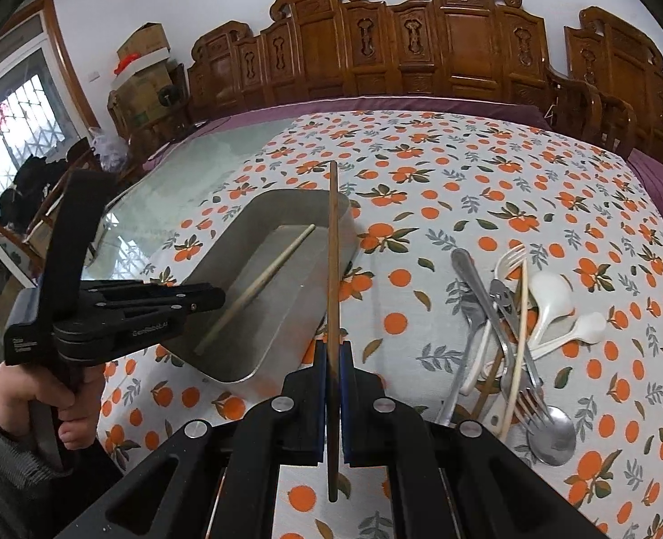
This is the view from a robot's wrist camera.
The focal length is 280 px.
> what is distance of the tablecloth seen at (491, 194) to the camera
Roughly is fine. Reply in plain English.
The camera is 31 cm from the tablecloth seen at (491, 194).
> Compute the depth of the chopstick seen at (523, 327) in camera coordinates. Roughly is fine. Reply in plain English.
Depth: 18 cm.
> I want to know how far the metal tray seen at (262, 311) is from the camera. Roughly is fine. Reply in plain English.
The metal tray seen at (262, 311) sits about 26 cm away.
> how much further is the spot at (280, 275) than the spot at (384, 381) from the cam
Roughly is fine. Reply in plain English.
Looks like 9 cm.
